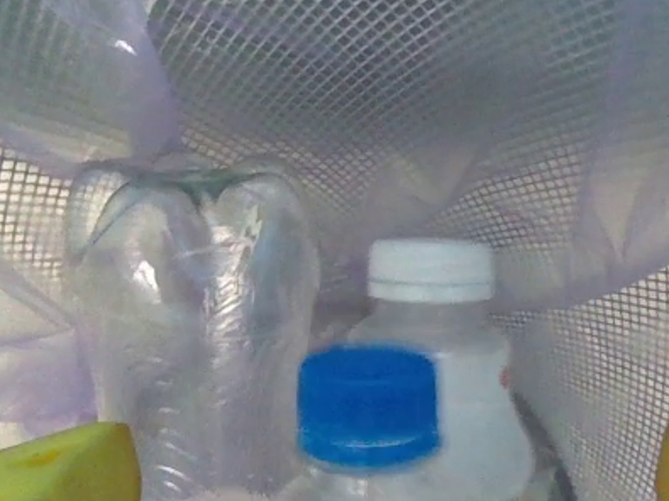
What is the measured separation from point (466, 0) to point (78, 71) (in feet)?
0.278

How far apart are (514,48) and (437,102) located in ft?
0.086

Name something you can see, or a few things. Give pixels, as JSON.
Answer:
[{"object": "blue-capped bottle", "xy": [370, 408]}, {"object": "crushed clear bottle", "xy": [190, 307]}]

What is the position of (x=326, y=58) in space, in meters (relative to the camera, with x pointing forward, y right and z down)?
(0.154, -0.002, -0.045)

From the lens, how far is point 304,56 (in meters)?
0.153

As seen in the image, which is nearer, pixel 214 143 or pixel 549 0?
pixel 549 0

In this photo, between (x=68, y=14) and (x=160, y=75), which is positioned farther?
(x=160, y=75)

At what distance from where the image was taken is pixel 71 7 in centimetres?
13.0

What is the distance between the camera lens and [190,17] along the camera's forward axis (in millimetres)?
141

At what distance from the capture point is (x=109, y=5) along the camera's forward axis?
132 millimetres

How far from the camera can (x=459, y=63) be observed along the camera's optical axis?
0.488 feet

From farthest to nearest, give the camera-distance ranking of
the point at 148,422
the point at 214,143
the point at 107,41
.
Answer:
1. the point at 214,143
2. the point at 107,41
3. the point at 148,422

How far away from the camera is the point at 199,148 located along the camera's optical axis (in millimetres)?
178

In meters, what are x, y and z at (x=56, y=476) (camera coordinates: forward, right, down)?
(0.077, -0.031, 0.025)

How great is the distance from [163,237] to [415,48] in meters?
0.073

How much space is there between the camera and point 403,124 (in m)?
0.171

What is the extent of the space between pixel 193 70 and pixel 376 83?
0.043 metres

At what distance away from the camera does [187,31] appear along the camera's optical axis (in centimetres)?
14.6
